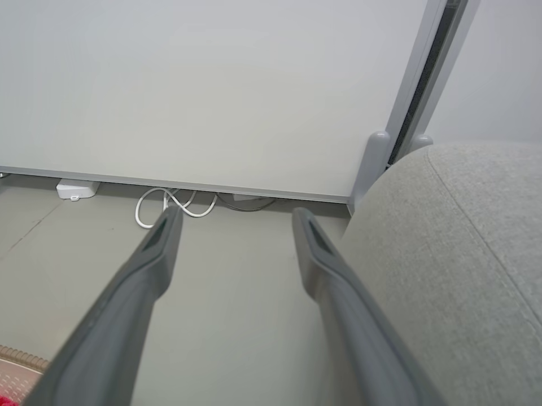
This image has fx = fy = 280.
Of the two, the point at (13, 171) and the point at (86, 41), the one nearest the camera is the point at (86, 41).
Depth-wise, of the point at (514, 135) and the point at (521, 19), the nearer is the point at (521, 19).
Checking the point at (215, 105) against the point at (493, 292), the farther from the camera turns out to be the point at (215, 105).
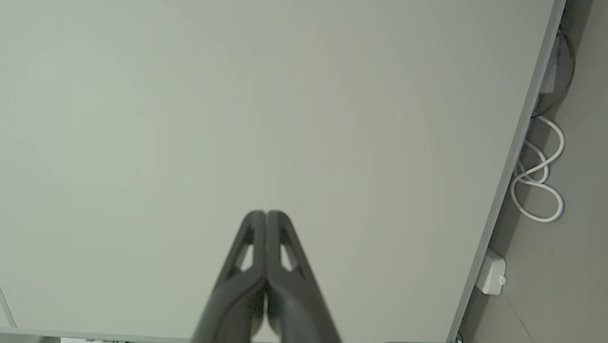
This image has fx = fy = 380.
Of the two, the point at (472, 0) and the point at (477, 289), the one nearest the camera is the point at (472, 0).
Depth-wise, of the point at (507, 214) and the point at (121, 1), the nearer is the point at (121, 1).
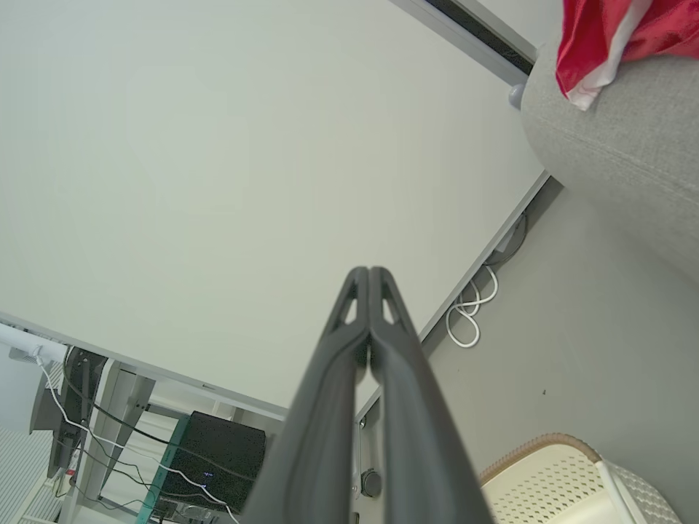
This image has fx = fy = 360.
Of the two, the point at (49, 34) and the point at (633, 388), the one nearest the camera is the point at (633, 388).
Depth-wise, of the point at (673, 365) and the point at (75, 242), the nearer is the point at (673, 365).
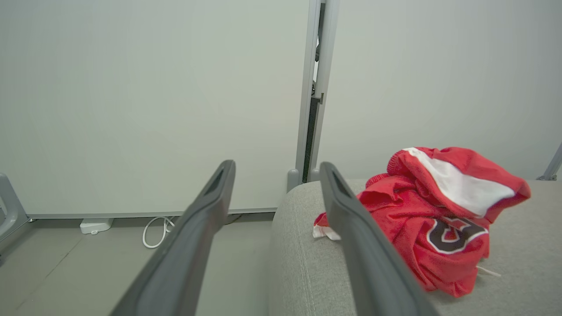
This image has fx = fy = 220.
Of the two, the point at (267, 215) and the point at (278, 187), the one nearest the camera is the point at (278, 187).
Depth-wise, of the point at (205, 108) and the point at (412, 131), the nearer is the point at (205, 108).
